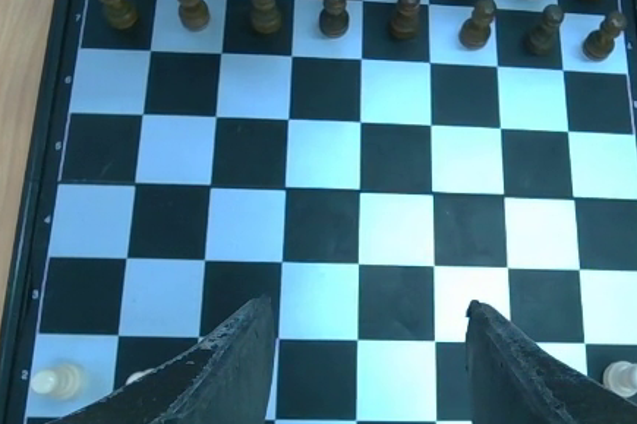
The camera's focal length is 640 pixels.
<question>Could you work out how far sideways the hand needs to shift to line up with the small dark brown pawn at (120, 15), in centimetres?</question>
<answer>left: 12.7 cm</answer>
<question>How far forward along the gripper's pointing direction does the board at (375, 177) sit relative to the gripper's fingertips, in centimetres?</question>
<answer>around 13.8 cm</answer>
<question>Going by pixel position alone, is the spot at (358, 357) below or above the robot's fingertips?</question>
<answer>below</answer>
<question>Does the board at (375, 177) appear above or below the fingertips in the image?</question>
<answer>above</answer>
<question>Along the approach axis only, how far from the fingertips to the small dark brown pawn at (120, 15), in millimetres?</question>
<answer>around 205 mm</answer>
